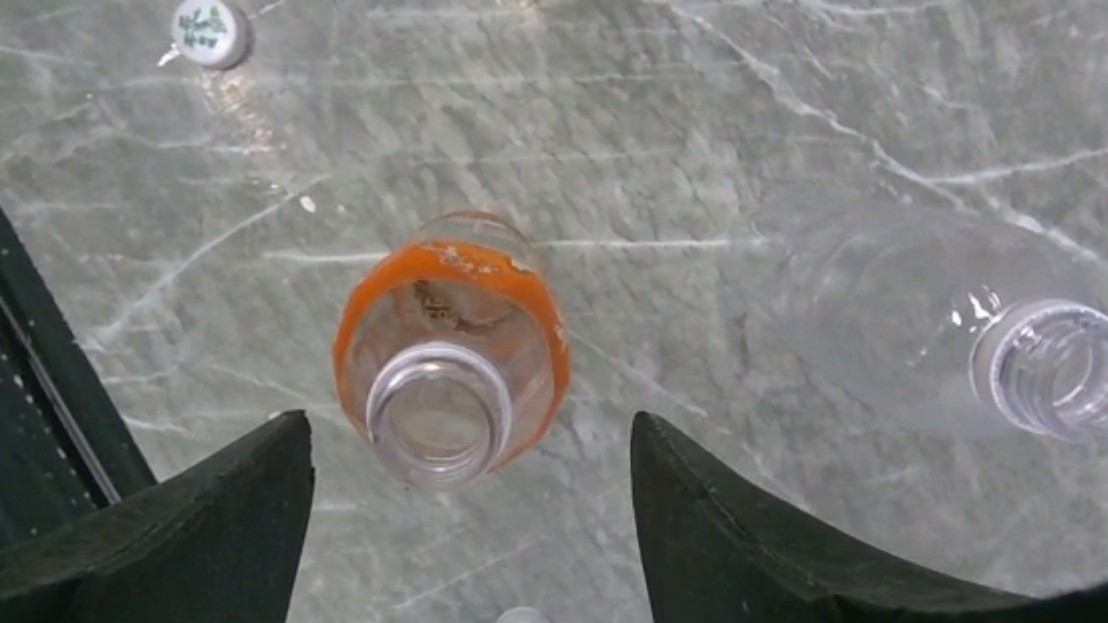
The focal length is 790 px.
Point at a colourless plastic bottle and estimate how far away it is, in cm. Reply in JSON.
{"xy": [953, 319], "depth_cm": 20.1}
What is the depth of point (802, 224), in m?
0.367
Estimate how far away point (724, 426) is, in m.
0.388
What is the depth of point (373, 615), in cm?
41.3
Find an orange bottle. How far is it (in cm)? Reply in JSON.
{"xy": [452, 357], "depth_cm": 16.7}
